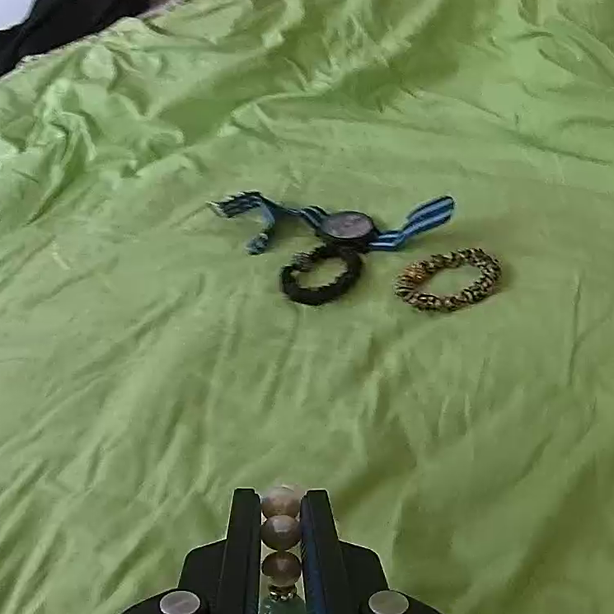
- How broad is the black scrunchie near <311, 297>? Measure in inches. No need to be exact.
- I'd say 2 inches.
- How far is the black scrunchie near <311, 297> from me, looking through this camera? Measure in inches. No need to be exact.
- The black scrunchie near <311, 297> sits about 13 inches away.
